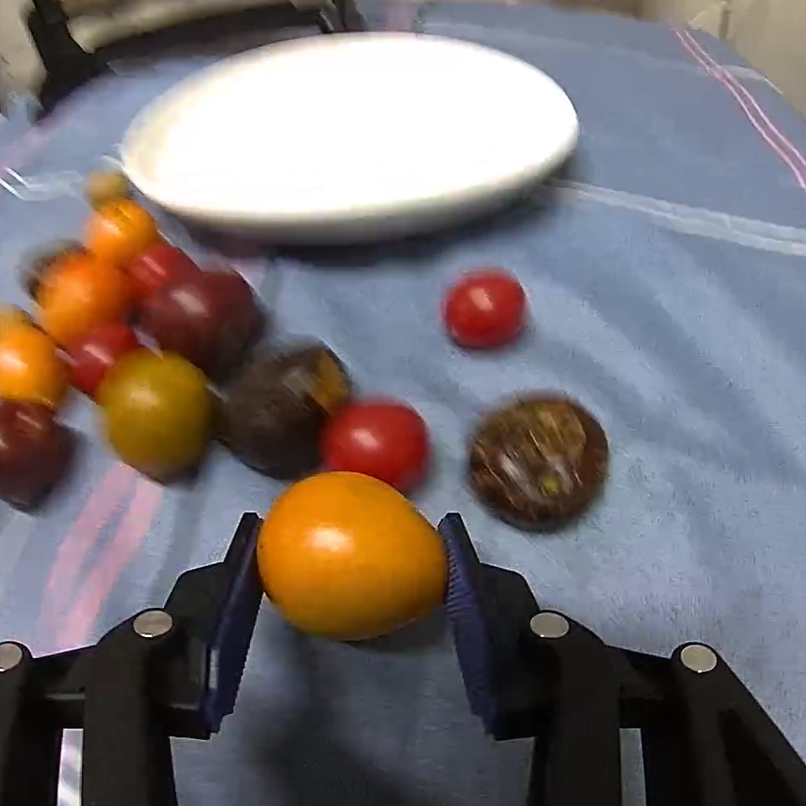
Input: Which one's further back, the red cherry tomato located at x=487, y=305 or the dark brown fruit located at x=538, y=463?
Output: The red cherry tomato lies farther out.
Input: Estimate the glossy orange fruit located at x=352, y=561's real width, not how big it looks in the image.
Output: Around 3.8 centimeters across.
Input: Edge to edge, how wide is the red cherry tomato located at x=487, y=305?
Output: roughly 2.8 centimeters
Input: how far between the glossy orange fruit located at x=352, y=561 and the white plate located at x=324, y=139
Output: They're about 26.2 centimeters apart.
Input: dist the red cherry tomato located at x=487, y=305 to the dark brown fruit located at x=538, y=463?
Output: Estimated: 5.9 centimeters.
